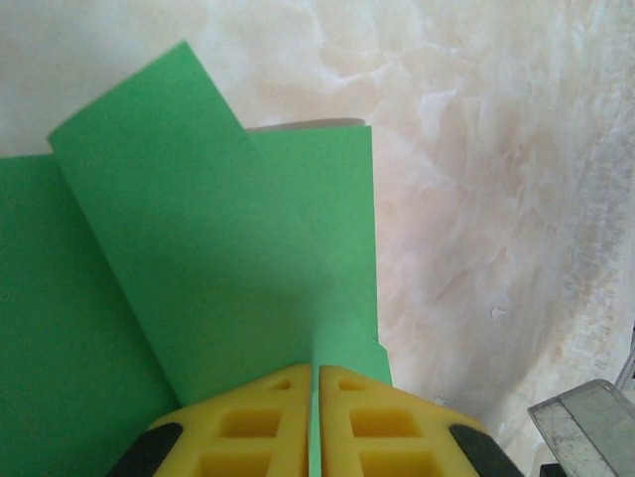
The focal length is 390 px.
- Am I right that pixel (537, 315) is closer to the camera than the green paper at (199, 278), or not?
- No.
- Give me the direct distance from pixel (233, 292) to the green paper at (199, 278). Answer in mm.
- 8 mm.
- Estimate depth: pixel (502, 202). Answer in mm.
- 163 mm.
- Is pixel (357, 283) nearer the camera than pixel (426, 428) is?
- No.
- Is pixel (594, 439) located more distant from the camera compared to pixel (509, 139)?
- No.
